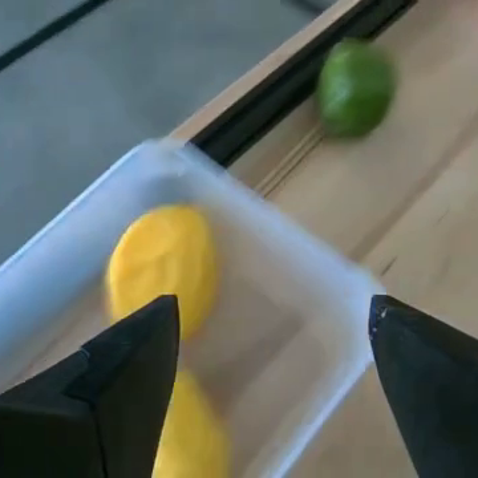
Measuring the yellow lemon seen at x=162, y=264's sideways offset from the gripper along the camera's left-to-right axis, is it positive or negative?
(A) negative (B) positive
(A)

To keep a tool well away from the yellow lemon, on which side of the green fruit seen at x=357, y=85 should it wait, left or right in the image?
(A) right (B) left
(A)

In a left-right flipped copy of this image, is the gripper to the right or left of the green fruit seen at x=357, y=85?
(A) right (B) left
(A)

